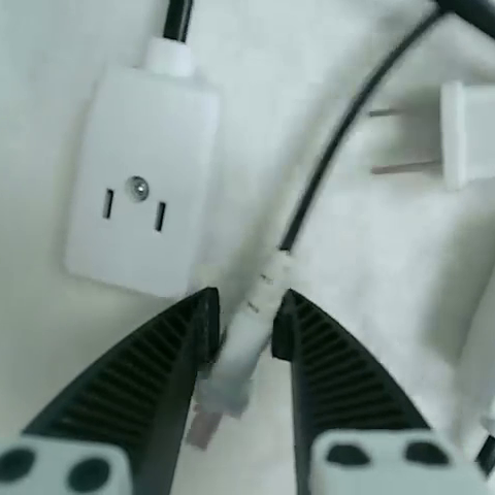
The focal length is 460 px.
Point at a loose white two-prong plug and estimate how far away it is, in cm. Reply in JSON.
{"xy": [482, 129], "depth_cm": 10.2}
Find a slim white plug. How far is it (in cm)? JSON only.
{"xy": [237, 356], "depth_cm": 11.9}
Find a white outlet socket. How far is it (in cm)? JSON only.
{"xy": [141, 186], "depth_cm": 11.8}
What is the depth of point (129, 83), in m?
0.112
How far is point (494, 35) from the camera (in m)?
0.098
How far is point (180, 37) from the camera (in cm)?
11.0
